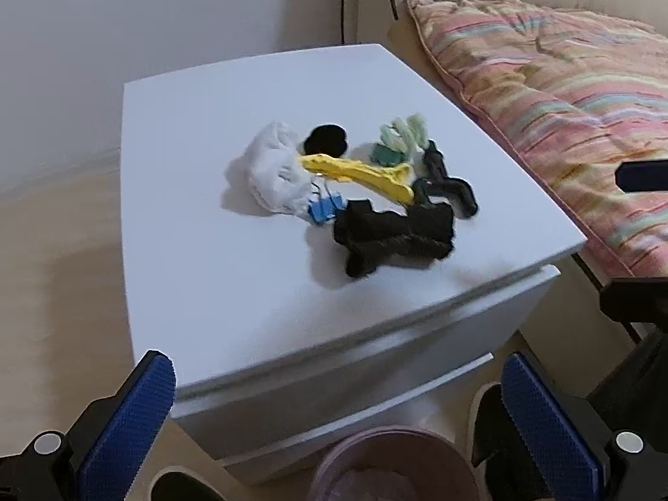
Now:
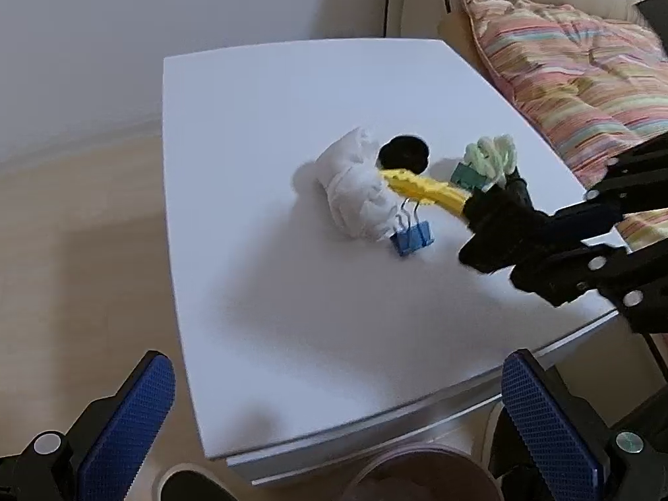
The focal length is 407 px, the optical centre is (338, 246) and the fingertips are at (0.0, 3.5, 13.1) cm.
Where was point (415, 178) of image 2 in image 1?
[332, 160]
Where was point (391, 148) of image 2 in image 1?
[312, 137]
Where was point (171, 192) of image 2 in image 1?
[125, 201]
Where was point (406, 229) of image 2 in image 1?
[319, 201]
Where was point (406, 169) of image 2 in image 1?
[324, 152]
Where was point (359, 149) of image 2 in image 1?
[275, 137]
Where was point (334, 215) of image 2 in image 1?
[255, 194]
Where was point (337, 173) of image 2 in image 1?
[255, 158]
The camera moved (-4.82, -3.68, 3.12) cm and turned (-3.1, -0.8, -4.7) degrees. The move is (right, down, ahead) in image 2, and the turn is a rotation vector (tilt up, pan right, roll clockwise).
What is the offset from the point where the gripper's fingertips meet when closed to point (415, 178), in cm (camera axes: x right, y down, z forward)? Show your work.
Match in image 1: (332, 160)
Lens distortion: small
Corrected for the turn = (332, 160) rotated by (3.1, 0.8, 4.7) degrees = (346, 137)
Parallax in x = 346 − 415 = -69 px
Pixels from centre = 346 − 338 = 8 px
Depth = (focal length × move right − pixels from centre × move ahead) / parallax = (407 × (-4.82) − 8 × 3.12) / (-69) = (-1961.74 − 24.96) / (-69) = -1986.7 / (-69) = 28.8 cm
Right of the camera = (x − centre x) × depth / focal length = (415 − 338) × 28.8 / 407 = 5.4 cm
Down from the camera = (y − centre y) × depth / focal length = (178 − 246) × 28.8 / 407 = -4.8 cm
Offset = (right, down, depth) − fingertips = (5.4, -4.8, 28.8) − (0.0, 3.5, 13.1) = (5.4, -8.3, 15.7) cm
Would the fingertips close on that exact spot? no
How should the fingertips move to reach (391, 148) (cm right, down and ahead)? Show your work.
Match in image 1: (312, 137)
Lens distortion: small
Corrected for the turn = (312, 137) rotated by (3.1, 0.8, 4.7) degrees = (327, 112)
Parallax in x = 327 − 391 = -64 px
Pixels from centre = 327 − 338 = -11 px
Depth = (focal length × move right − pixels from centre × move ahead) / parallax = (407 × (-4.82) − (-11) × 3.12) / (-64) = (-1961.74 − (-34.32)) / (-64) = -1927.42 / (-64) = 30.1 cm
Right of the camera = (x − centre x) × depth / focal length = (391 − 338) × 30.1 / 407 = 3.9 cm
Down from the camera = (y − centre y) × depth / focal length = (148 − 246) × 30.1 / 407 = -7.2 cm
Offset = (right, down, depth) − fingertips = (3.9, -7.2, 30.1) − (0.0, 3.5, 13.1) = (3.9, -10.7, 17.0) cm
Would the fingertips close on that exact spot? no
